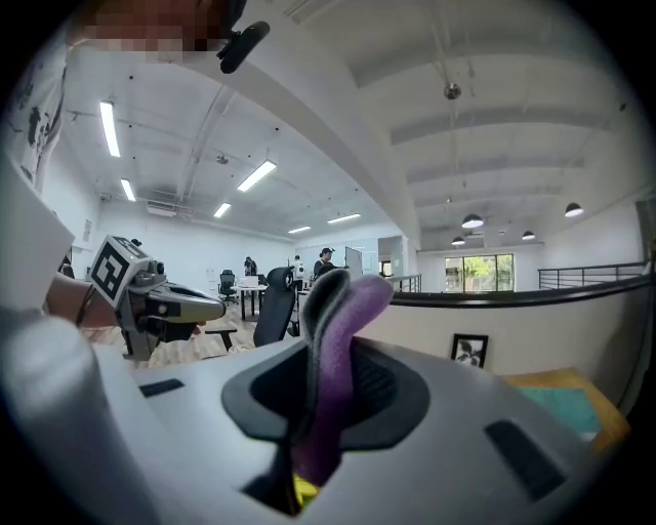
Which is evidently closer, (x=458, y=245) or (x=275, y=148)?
(x=275, y=148)

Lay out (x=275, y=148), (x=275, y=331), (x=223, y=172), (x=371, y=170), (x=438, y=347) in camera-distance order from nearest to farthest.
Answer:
(x=438, y=347), (x=275, y=331), (x=371, y=170), (x=275, y=148), (x=223, y=172)

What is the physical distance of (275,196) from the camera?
4487mm

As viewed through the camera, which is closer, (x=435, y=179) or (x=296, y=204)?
(x=435, y=179)

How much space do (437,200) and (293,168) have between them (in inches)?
172.12

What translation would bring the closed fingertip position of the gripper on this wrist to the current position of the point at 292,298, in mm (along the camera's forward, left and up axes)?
(737, 191, -173)

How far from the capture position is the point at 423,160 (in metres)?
2.810

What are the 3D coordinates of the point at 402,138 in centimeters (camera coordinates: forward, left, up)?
(239.4, -146.0, 235.1)

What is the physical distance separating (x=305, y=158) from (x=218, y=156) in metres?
1.836

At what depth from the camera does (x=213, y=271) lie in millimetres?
4731

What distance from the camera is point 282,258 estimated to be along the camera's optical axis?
585.1 cm

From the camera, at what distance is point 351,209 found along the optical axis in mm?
5420

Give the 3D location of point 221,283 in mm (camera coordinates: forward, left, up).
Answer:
(4542, 3543, -826)

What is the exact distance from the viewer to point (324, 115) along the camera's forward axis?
91.5cm

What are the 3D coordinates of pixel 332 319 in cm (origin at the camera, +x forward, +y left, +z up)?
(8.8, -0.3, -3.6)

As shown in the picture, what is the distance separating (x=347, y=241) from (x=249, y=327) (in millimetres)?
4136

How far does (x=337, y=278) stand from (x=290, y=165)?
3960 millimetres

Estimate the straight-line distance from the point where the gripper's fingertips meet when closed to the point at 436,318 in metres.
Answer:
0.511

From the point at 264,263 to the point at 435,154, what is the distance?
6221 millimetres

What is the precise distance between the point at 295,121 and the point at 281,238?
5.377 m

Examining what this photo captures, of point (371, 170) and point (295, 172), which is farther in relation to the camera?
point (295, 172)

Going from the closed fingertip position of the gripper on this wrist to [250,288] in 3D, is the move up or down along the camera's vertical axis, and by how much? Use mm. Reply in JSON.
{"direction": "down", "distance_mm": 589}

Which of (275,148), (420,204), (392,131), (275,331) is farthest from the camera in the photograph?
(420,204)

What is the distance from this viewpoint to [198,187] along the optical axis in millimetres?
3450

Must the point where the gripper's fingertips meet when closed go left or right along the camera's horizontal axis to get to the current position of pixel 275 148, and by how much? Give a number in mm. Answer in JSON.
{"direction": "left", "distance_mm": 1081}

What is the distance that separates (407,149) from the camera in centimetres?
259.9

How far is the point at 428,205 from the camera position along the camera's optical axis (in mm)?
4442
